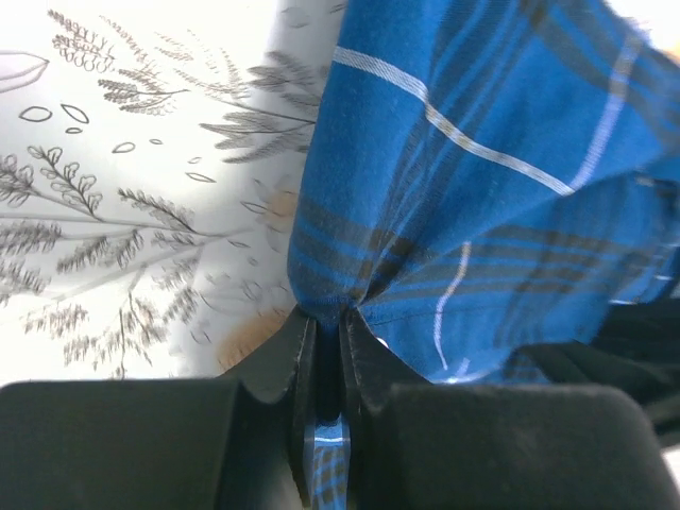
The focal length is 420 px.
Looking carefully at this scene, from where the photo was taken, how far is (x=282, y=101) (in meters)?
0.134

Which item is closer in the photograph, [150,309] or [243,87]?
[243,87]

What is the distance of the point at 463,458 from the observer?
1.18 inches

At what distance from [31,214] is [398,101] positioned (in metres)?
0.109

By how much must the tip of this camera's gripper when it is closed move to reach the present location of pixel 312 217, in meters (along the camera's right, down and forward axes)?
(-0.004, -0.030, -0.031)

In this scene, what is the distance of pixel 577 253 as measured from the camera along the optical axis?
0.225 metres

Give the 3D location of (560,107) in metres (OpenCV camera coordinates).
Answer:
(0.093, -0.061, 0.168)

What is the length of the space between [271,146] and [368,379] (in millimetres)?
92

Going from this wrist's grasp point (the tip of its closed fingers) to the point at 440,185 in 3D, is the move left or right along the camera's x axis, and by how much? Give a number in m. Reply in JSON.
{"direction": "right", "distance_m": 0.043}

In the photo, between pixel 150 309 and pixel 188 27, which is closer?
pixel 188 27

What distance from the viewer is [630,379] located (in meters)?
0.228

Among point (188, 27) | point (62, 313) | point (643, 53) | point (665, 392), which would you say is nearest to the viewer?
point (188, 27)

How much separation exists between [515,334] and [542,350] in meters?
0.040

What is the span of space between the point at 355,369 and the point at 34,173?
0.099m

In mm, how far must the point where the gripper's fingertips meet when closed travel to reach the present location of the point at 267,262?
34

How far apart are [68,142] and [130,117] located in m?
0.017

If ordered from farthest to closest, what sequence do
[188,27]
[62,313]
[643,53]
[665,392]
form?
1. [665,392]
2. [643,53]
3. [62,313]
4. [188,27]

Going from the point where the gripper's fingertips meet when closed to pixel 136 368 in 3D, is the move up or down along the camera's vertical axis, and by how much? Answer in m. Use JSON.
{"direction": "down", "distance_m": 0.025}

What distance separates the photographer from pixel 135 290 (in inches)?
5.68

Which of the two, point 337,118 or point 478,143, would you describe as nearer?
point 337,118

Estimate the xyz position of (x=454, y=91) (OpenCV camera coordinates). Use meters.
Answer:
(0.044, -0.060, 0.148)

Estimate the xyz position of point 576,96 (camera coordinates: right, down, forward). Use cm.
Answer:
(10.1, -6.7, 17.0)

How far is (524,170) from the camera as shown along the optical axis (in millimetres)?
166

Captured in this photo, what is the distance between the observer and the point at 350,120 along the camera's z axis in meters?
0.117

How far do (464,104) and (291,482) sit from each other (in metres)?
0.135

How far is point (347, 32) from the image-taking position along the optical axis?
0.113 metres

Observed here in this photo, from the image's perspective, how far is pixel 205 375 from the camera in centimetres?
18.3
